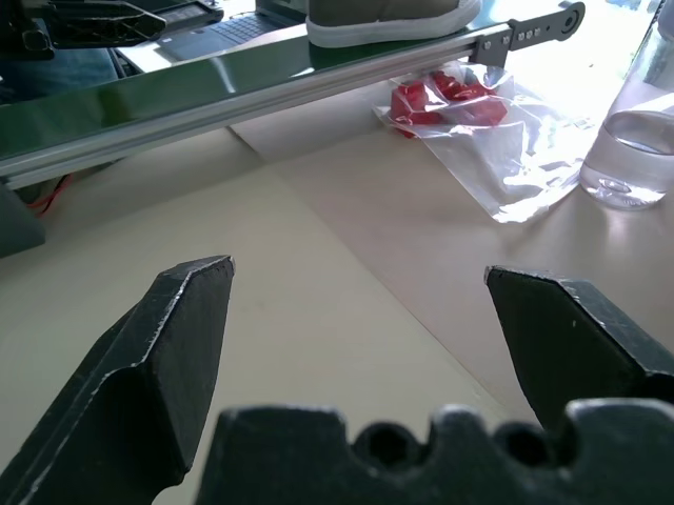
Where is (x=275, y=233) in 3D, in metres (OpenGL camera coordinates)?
(-0.041, 0.014, -0.300)

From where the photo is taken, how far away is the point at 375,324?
239 mm

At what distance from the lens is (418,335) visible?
23.3cm

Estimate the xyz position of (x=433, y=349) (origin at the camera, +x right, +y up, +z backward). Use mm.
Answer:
(55, -53, -226)

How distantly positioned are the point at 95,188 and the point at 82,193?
10mm

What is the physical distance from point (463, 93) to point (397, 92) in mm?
61

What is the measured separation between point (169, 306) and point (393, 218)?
25.4 centimetres

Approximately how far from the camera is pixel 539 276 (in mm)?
80

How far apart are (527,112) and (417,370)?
0.300 m

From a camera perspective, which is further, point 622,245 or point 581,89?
point 581,89

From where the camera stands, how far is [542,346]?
0.079 meters

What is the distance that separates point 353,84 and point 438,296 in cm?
21.2

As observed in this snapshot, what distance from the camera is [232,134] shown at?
15.96 inches

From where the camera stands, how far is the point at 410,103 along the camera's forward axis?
37.9 cm

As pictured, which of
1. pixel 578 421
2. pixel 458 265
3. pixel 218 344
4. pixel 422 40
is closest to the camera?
pixel 578 421

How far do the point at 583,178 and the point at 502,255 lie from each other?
0.372 ft

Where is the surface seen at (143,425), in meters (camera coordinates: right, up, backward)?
(-0.028, -0.025, -0.060)

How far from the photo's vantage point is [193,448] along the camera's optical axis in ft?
0.230

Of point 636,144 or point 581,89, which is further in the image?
point 581,89

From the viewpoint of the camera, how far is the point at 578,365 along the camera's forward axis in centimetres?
6.9

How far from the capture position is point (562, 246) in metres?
0.285

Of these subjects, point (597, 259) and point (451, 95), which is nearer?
point (597, 259)

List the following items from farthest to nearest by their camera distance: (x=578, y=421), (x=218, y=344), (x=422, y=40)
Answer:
(x=422, y=40)
(x=218, y=344)
(x=578, y=421)
